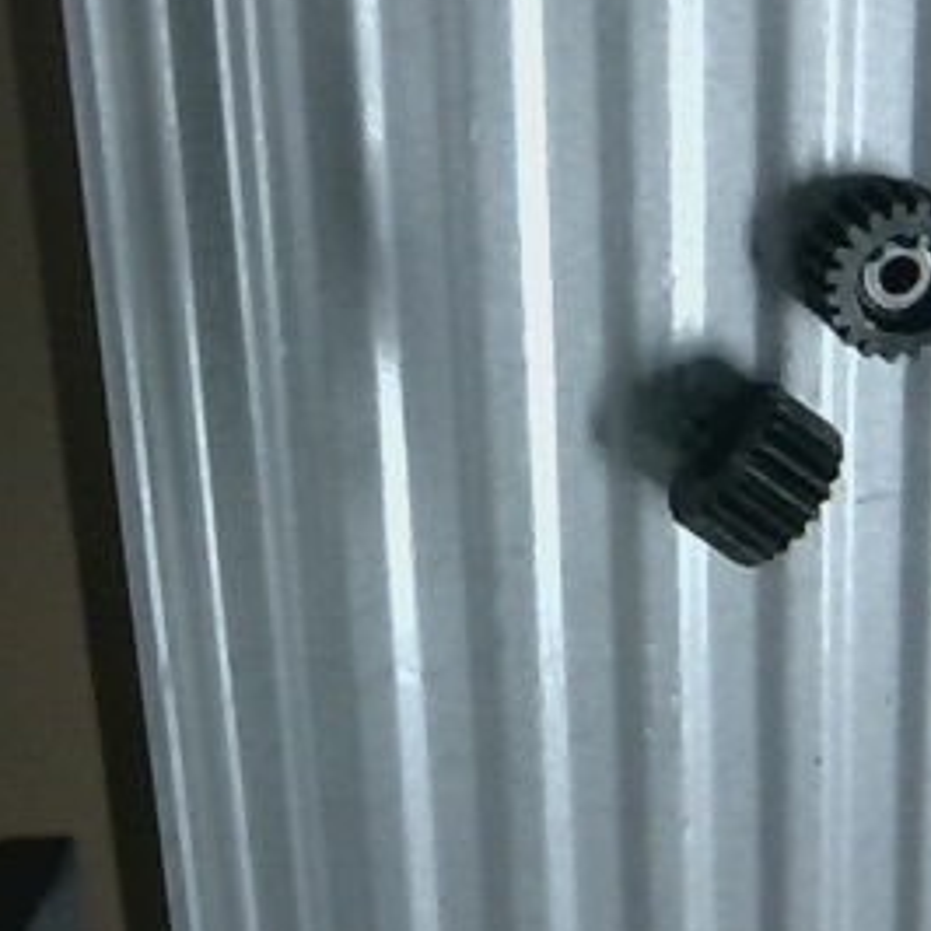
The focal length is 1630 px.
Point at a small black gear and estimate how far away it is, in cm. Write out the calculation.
Location: (883, 260)
Edges: (872, 356), (901, 180)
Span in the image = sqrt((901 - 872)^2 + (356 - 180)^2) = 178 px
Physical span: about 2.2 cm
Depth = focal length * physical span / span in the image = 1630 * 2.2 / 178 = 20.1 cm
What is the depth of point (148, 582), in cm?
21.9
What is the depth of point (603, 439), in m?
0.218
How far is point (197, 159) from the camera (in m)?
0.205
